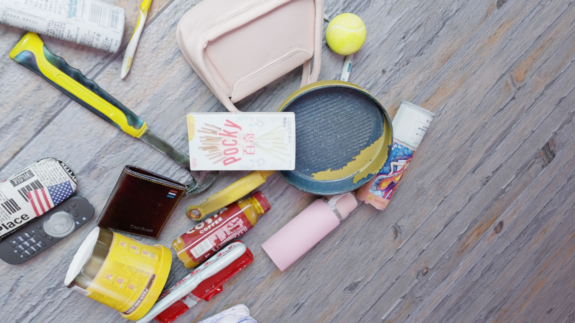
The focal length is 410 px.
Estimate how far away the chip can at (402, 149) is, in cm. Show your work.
Edges: (419, 106), (367, 203)
Real size across the line of sight ≈ 22.2 cm
Size in the image = √((419 − 367)² + (203 − 106)²) = 110 px
Depth = focal length × real size / size in the image = 410 × 22.2 / 110 = 82.7 cm
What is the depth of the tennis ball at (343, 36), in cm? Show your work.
Edges: (345, 12), (345, 55)
Real size across the line of sight ≈ 7.0 cm
Size in the image = 55 − 12 = 43 px
Depth = focal length × real size / size in the image = 410 × 7.0 / 43 = 66.7 cm
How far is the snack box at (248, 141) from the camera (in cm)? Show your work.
Edges: (188, 141), (295, 141)
Real size across the line of sight ≈ 15.8 cm
Size in the image = 295 − 188 = 107 px
Depth = focal length × real size / size in the image = 410 × 15.8 / 107 = 60.5 cm
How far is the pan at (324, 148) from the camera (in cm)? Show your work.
Edges: (187, 208), (378, 171)
Real size across the line of sight ≈ 31.3 cm
Size in the image = √((378 − 187)² + (208 − 171)²) = 195 px
Depth = focal length × real size / size in the image = 410 × 31.3 / 195 = 65.8 cm
